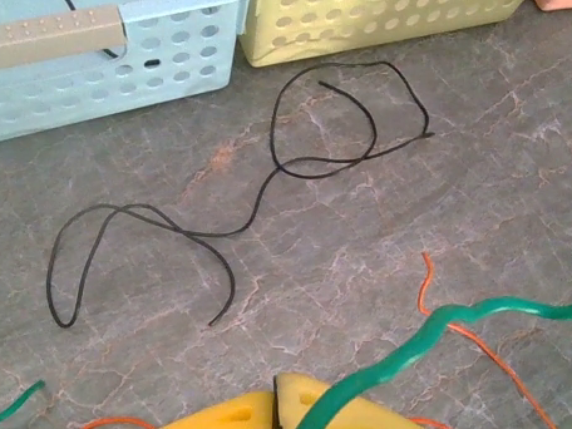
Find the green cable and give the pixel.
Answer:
[498,306]

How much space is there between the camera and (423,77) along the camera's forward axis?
1.048 feet

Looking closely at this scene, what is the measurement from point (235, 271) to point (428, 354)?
0.345ft

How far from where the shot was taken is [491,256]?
275 millimetres

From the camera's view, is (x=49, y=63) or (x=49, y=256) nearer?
(x=49, y=63)

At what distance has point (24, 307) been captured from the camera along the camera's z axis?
0.227 m

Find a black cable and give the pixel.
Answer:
[287,162]

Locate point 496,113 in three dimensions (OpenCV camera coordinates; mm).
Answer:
(133, -64, 316)

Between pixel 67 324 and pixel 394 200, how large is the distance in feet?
0.598

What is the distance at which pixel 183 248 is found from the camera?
251 mm

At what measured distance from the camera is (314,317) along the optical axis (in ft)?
0.808

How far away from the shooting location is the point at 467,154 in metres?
0.300

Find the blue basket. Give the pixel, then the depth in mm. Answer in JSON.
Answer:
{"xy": [63, 82], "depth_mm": 230}

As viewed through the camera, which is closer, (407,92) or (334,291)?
(334,291)

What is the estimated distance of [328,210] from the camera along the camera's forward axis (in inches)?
10.69

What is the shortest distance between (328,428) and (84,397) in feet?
0.595

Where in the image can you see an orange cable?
[509,373]

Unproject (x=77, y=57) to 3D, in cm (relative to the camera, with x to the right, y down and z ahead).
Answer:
(-9.4, -7.1, 21.9)

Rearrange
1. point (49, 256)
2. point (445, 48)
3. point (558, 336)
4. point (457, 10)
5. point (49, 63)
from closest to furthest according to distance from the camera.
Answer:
point (49, 63)
point (49, 256)
point (558, 336)
point (457, 10)
point (445, 48)

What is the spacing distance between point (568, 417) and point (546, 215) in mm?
110

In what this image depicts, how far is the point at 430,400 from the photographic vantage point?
0.239 metres
